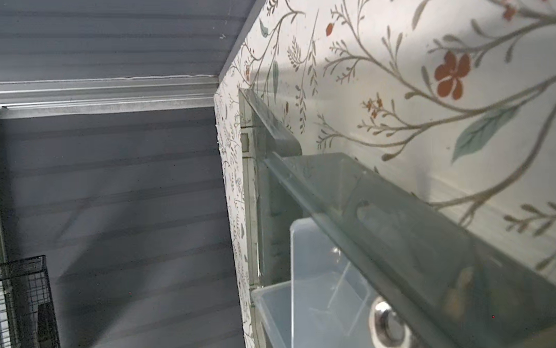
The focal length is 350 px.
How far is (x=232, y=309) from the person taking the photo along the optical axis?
710 mm

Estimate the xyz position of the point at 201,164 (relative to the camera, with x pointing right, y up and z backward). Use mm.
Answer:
(-146, 16, -697)

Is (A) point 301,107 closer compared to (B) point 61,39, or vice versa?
(A) point 301,107

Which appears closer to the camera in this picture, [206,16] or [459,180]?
[459,180]

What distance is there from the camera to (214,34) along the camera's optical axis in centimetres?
48.0

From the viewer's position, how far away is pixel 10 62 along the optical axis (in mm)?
494

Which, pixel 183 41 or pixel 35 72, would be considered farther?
pixel 35 72

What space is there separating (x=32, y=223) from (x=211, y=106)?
1.158ft

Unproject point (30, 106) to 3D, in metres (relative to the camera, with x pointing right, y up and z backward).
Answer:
(-0.397, 0.102, -0.602)

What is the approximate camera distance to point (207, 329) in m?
0.696

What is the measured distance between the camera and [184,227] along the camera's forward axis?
686 millimetres

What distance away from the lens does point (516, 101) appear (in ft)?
0.306

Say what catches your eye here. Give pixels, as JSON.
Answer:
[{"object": "nuts", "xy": [390, 336]}]

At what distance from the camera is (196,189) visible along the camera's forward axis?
2.275 ft

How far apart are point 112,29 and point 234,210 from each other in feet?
0.936

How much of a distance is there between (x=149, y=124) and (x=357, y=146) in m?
0.568

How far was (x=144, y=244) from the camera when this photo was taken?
666mm

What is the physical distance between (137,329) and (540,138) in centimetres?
71.5
